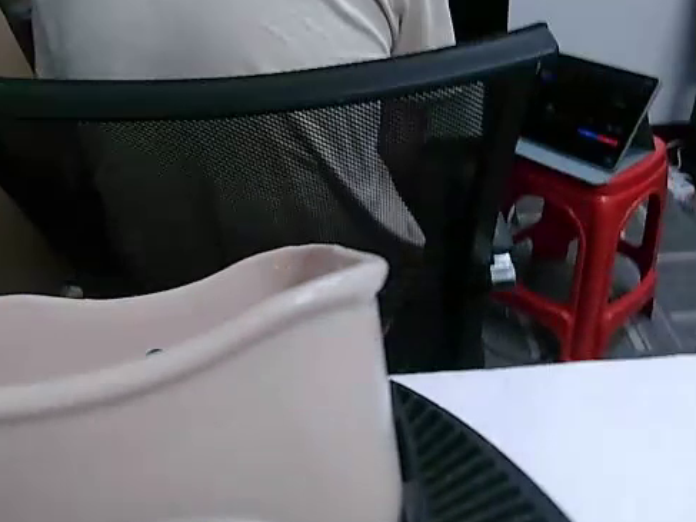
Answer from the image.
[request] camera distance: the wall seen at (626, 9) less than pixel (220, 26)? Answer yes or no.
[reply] no
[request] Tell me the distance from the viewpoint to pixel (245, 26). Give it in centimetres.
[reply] 55.3 cm
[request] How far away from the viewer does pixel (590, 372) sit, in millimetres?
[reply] 413 mm
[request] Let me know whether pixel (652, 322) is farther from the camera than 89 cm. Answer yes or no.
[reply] yes
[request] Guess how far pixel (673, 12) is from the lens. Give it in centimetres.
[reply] 152.5 cm
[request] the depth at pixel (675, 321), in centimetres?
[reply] 135.1 cm
